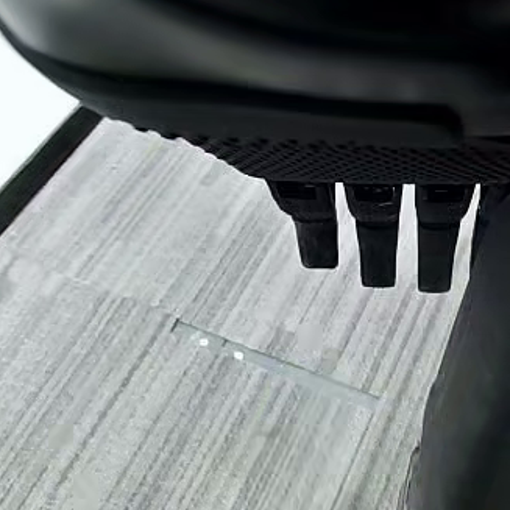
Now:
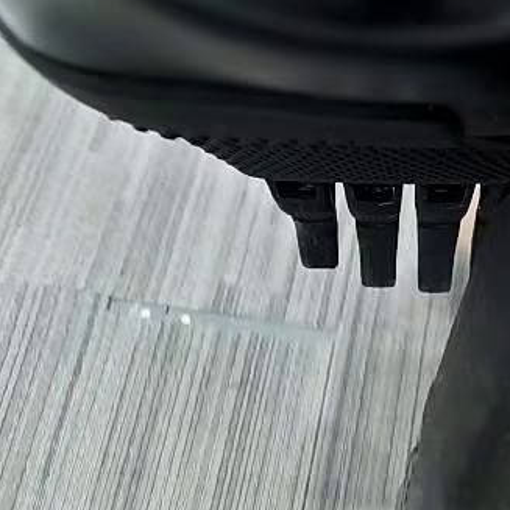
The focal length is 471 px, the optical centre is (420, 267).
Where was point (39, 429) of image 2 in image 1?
[72, 432]
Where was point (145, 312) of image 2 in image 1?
[204, 341]
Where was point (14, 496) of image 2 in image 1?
[26, 494]
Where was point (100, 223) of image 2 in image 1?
[188, 250]
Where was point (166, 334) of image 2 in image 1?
[216, 366]
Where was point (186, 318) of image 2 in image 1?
[239, 355]
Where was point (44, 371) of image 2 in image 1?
[95, 376]
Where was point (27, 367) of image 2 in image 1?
[82, 368]
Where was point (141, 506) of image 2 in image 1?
out of view
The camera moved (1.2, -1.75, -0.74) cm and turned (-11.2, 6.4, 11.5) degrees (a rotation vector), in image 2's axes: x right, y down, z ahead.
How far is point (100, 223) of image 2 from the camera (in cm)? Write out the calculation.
In image 1: (188, 250)
Lens distortion: small
With the camera's turn undone = (188, 250) rotated by (11.2, -6.4, -11.5) degrees = (106, 209)
Parallax in y = 209 - 223 = -14 px
Pixels from centre = 209 - 267 = -58 px
Depth = (focal length × move down - pixels from centre × move ahead) / parallax = (471 × (-1.75) - (-58) × (-0.74)) / (-14) = (-824.25 - 42.92) / (-14) = -867.17 / (-14) = 61.9 cm
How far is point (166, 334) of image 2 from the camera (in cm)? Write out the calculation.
In image 1: (216, 366)
Lens distortion: small
With the camera's turn undone = (216, 366) rotated by (11.2, -6.4, -11.5) degrees = (174, 320)
Parallax in y = 320 - 334 = -14 px
Pixels from centre = 320 - 267 = 53 px
Depth = (focal length × move down - pixels from centre × move ahead) / parallax = (471 × (-1.75) - 53 × (-0.74)) / (-14) = (-824.25 - (-39.22)) / (-14) = -785.03 / (-14) = 56.1 cm
